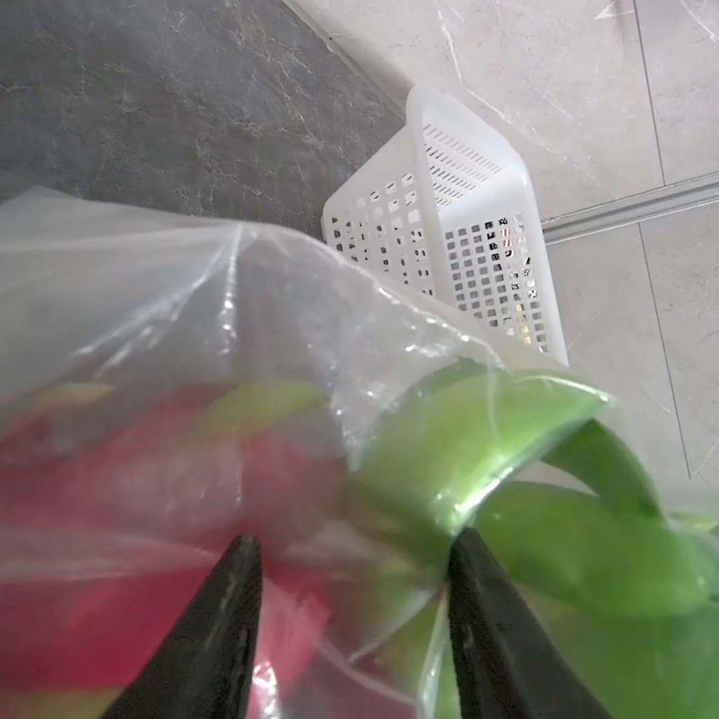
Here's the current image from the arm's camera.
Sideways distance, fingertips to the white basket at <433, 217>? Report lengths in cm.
Close to 4.3 cm right.

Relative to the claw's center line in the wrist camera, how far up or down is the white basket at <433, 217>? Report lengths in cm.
It's 1.8 cm up.

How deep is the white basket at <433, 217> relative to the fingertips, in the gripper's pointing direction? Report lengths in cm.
It's 17.3 cm.

